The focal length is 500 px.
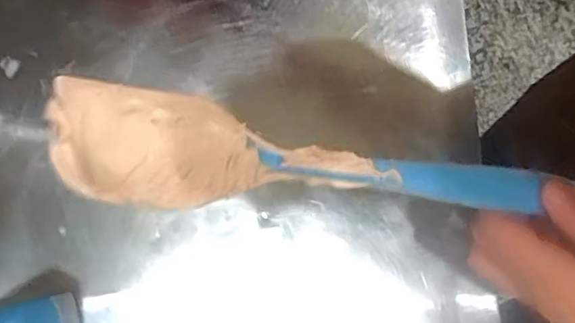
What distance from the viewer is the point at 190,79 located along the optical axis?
48.0 cm

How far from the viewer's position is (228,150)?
0.228 metres

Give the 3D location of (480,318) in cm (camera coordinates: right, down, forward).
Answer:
(16.6, 13.5, 43.0)

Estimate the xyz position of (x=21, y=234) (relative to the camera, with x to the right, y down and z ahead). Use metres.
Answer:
(-0.251, 0.069, 0.472)

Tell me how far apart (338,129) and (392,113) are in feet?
0.177

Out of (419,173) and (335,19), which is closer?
(419,173)

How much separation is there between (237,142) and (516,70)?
128.4 cm

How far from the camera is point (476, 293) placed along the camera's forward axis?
1.436 feet

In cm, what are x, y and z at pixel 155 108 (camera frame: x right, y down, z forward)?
(-5.9, -2.4, 22.3)

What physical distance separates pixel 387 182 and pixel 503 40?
1.270 meters

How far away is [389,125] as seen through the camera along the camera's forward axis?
18.63 inches

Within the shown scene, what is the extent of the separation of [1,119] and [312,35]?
0.306 metres

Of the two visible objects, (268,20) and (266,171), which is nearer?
(266,171)

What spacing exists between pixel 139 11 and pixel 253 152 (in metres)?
0.327

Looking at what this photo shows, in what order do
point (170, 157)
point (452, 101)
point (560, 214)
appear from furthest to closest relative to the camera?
point (452, 101) > point (560, 214) > point (170, 157)

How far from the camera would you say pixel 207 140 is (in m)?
0.226

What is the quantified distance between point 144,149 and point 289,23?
1.012ft

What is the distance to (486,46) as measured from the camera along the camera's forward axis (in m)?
1.345

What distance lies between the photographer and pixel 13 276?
463 millimetres

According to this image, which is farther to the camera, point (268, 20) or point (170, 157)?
point (268, 20)

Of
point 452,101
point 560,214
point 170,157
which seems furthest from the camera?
point 452,101

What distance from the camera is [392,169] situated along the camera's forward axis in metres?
0.242

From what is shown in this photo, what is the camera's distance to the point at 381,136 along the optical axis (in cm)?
47.2
